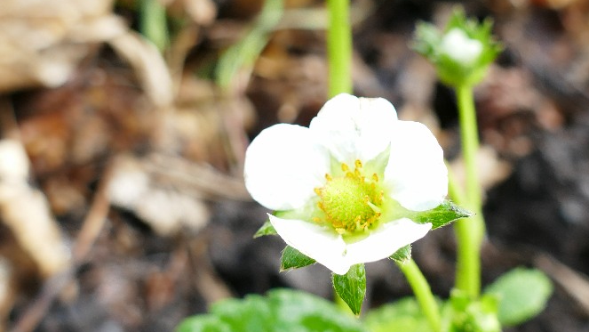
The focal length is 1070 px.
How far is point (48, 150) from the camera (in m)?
0.208
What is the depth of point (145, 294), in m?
0.197
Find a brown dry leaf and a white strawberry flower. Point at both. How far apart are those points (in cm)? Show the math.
Brown dry leaf: at (154, 198), depth ≈ 20.8 cm
White strawberry flower: at (347, 182), depth ≈ 12.1 cm
Gap across the image ≈ 3.8 cm
Depth gap = 20.8 - 12.1 = 8.7 cm
Distance = √(gap across the image² + depth gap²) = √(3.8² + 8.7²) = 9.5 cm
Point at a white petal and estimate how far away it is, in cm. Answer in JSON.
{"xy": [354, 127], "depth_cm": 12.1}
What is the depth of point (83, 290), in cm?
19.5
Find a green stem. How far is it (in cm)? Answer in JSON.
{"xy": [470, 198], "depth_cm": 15.0}
